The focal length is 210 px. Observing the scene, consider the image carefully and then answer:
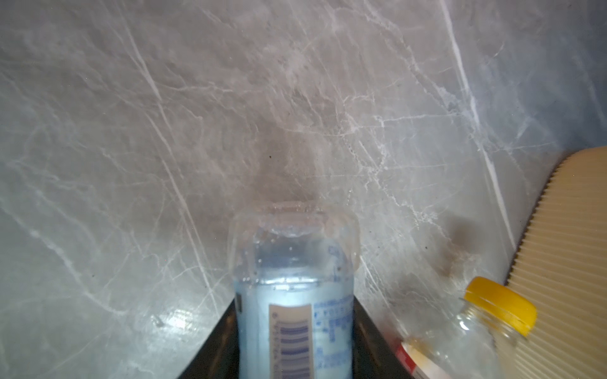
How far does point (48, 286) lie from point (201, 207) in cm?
8.7

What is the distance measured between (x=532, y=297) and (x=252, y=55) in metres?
0.245

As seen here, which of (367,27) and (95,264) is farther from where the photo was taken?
(367,27)

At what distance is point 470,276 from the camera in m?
0.161

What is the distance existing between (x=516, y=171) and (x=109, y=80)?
0.281 m

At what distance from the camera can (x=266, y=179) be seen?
13.2 centimetres

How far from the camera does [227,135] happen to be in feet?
0.416

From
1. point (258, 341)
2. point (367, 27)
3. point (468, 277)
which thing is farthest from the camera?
point (468, 277)

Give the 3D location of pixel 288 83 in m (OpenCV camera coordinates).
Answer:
(-0.005, -0.060, 0.132)

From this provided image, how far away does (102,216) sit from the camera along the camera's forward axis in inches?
4.60

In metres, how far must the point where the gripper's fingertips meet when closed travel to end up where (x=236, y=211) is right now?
0.062

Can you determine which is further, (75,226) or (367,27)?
(367,27)

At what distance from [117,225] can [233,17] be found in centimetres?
13.0

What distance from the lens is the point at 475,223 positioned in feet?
0.527

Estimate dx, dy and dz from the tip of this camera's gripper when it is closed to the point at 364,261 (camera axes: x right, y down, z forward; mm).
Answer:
(47, -2, 51)

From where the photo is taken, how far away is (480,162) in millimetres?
160

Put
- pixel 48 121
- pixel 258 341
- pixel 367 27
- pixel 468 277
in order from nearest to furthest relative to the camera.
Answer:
1. pixel 258 341
2. pixel 48 121
3. pixel 367 27
4. pixel 468 277

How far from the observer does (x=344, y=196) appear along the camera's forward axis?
5.56 inches

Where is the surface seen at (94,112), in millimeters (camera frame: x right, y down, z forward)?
(-109, -37, 115)

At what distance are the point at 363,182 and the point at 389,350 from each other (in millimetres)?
95

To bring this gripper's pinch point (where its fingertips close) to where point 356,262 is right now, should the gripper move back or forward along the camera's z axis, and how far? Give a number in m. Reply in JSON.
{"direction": "forward", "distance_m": 0.049}

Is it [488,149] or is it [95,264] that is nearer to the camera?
[95,264]

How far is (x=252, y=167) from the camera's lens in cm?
13.0

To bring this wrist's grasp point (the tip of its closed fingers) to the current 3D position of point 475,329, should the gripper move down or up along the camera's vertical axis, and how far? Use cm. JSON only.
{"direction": "down", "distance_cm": 3.1}

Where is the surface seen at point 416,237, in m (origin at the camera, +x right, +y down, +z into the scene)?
(0.086, 0.034, 0.152)

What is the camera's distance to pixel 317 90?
0.136 meters
